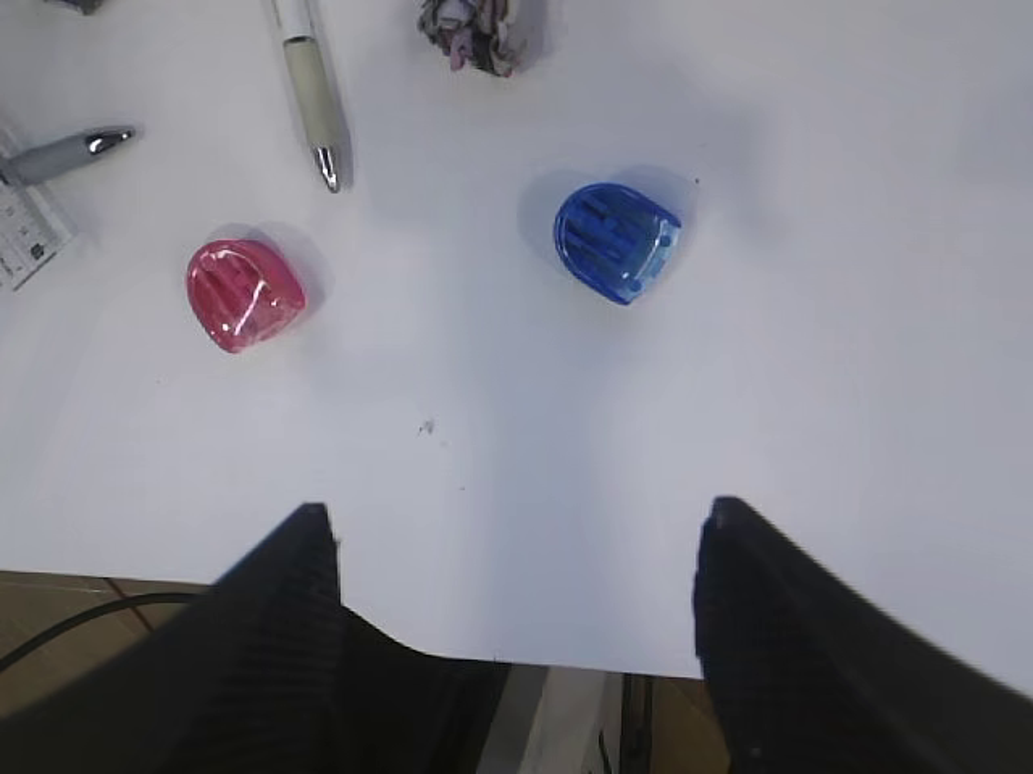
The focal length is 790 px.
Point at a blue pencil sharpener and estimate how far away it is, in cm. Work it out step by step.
Pixel: (615, 234)
Edges: (562, 205), (660, 270)
Apparent size = sqrt((660 - 562)**2 + (270 - 205)**2) = 118 px
Physical size ~ 4.0 cm
Distance from the camera = focal length * physical size / apparent size = 790 * 4.0 / 118 = 26.8 cm
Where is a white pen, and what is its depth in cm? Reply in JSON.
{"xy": [317, 105], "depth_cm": 28.9}
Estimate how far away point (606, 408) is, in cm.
29.8
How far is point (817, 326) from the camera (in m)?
0.280
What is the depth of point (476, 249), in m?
0.297
